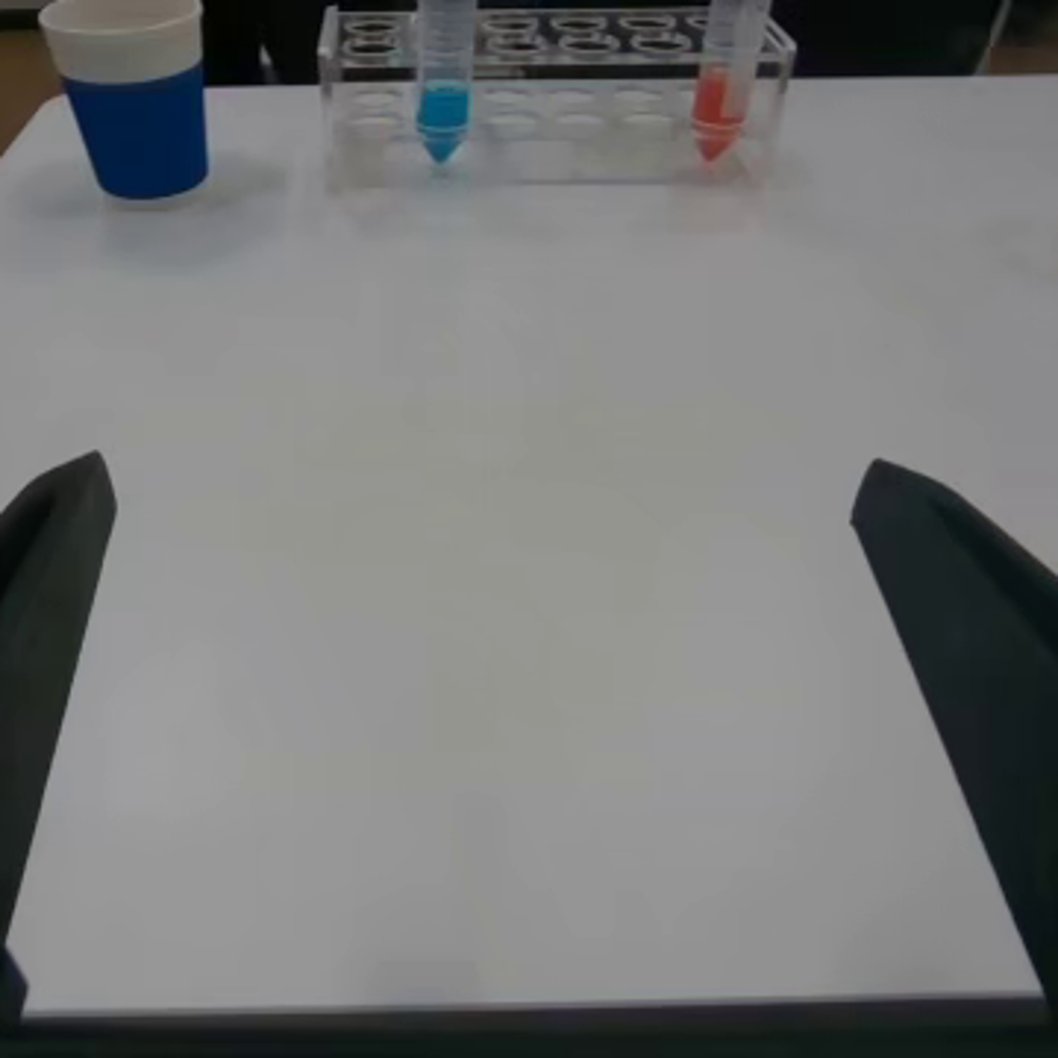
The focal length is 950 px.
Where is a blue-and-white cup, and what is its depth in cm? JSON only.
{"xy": [121, 42], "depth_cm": 43.1}
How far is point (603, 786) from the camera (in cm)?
25.5
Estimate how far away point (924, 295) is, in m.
0.429
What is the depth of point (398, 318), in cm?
42.0
